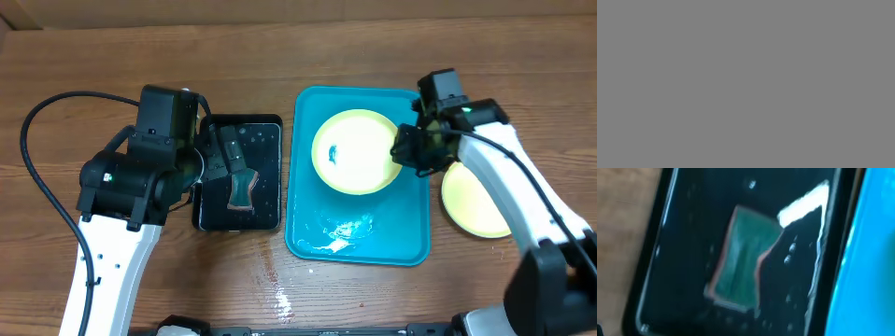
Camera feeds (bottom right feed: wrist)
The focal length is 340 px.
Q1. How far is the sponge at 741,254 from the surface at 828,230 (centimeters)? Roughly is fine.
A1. My estimate is 10 centimeters.

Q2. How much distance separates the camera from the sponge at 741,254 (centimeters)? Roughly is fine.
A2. About 36 centimeters from the camera.

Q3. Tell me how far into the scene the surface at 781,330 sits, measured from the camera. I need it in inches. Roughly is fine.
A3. I'd say 14 inches.

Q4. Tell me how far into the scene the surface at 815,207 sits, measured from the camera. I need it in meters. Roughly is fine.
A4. 0.37 meters or so.

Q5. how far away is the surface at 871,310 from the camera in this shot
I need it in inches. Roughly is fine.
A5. Depth: 15 inches.

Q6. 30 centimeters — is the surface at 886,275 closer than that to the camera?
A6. No.

